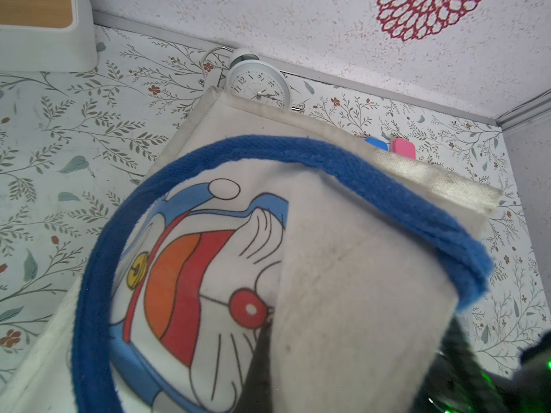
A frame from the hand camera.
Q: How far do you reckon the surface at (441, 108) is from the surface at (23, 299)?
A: About 809 mm
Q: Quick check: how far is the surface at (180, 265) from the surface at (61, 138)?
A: About 295 mm
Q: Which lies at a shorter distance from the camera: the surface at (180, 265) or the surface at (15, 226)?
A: The surface at (180, 265)
